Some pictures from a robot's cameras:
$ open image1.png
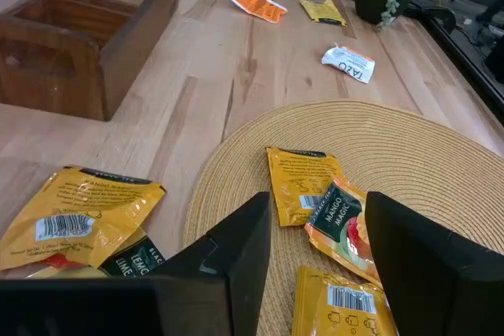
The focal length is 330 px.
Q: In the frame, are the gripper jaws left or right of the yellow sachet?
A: Right
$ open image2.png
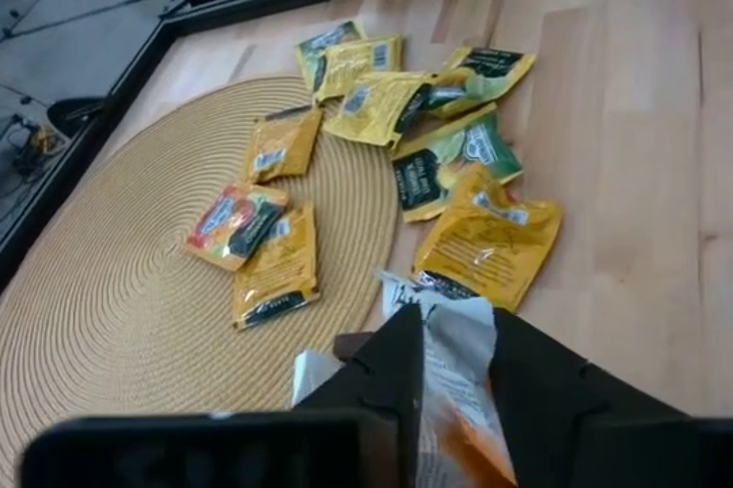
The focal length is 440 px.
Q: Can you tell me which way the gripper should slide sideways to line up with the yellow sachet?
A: Right
